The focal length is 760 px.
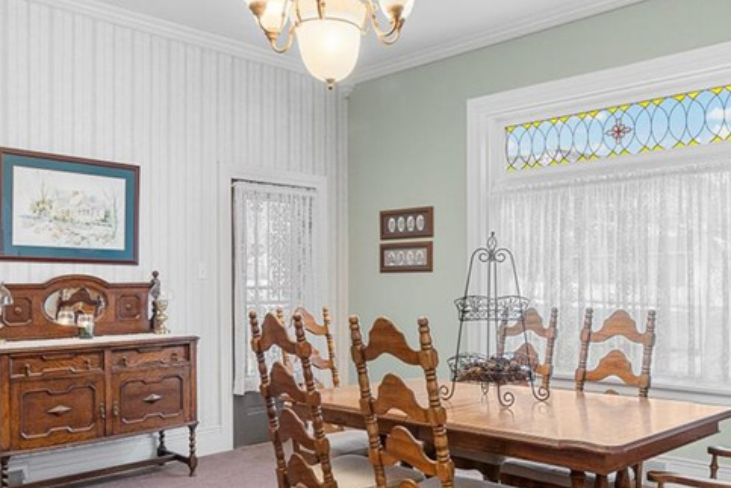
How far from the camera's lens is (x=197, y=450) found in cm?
541

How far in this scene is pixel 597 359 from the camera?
4.82 meters

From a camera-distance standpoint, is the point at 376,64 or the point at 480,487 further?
the point at 376,64

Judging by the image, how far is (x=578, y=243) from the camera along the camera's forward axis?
16.3 feet

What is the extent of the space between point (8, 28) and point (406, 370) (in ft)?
11.6

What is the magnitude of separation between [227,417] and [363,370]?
3.44 metres

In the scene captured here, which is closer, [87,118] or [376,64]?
[87,118]

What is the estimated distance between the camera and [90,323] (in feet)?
15.9

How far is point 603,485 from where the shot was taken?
270 centimetres

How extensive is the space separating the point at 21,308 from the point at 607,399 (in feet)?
11.3

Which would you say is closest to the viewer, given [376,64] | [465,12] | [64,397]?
[64,397]

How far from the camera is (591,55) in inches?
196

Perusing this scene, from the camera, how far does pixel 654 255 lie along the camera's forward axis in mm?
4573

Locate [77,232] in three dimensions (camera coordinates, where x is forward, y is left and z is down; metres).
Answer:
(4.96, 1.82, -0.06)

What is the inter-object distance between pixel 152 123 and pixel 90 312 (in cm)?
138

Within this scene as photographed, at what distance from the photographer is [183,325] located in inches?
214

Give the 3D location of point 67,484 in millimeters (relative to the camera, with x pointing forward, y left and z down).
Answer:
(4474, 1758, 1428)

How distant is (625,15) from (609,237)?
54.0 inches

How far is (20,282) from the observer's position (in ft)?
15.5

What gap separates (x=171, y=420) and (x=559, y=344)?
2.60 m

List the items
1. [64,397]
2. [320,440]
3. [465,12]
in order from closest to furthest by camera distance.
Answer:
1. [320,440]
2. [64,397]
3. [465,12]

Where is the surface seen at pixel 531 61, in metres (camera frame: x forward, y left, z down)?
(5.32, -1.15, -1.24)

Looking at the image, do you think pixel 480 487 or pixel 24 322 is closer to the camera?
pixel 480 487
